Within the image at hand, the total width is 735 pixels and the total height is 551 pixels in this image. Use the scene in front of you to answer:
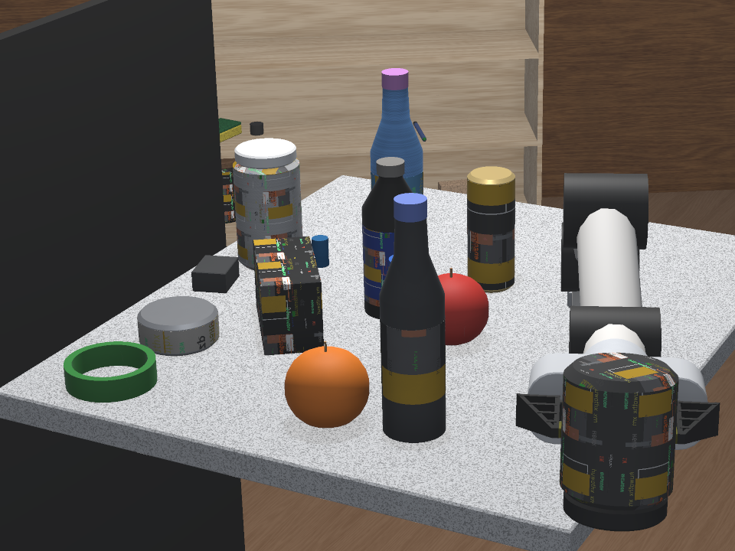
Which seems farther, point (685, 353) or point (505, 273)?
point (505, 273)

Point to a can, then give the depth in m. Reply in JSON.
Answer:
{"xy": [178, 325], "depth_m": 1.777}

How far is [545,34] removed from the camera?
4.62 metres

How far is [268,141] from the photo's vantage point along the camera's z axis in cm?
199.0

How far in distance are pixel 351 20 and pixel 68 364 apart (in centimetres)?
197.2

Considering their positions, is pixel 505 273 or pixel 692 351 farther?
pixel 505 273

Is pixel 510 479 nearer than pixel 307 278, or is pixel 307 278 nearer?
pixel 510 479

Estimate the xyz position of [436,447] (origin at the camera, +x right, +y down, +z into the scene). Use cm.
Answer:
(6.4, 15.9, 159.2)

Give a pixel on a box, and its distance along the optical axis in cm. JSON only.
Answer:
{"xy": [288, 295], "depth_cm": 176.3}

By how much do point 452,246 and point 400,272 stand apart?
20.18 inches

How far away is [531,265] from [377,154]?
224 millimetres

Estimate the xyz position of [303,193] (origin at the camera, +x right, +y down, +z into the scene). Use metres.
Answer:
(-0.138, -0.176, 3.715)

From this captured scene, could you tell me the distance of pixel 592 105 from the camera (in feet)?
15.45

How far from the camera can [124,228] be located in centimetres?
222.8

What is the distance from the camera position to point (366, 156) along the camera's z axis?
369.0cm

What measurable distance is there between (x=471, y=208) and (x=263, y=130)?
5.750 feet

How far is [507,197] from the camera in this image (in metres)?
1.88

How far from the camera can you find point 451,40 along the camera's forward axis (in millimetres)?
3522

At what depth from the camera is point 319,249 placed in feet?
6.55
